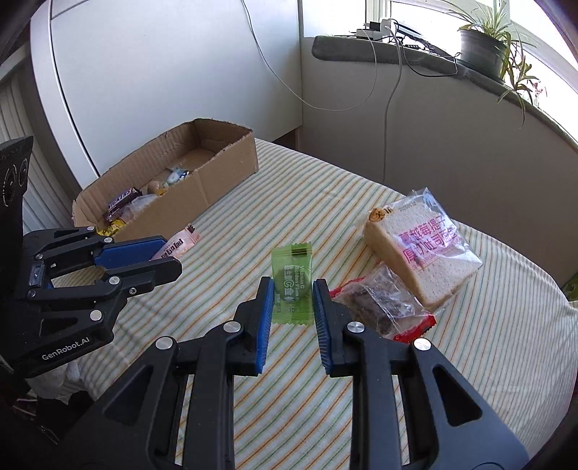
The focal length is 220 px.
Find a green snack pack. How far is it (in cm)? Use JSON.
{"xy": [292, 260], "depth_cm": 13.0}
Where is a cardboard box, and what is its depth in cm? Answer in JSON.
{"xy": [225, 149], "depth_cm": 24.3}
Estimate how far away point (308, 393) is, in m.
0.135
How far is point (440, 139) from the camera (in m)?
0.439
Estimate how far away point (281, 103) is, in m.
0.593
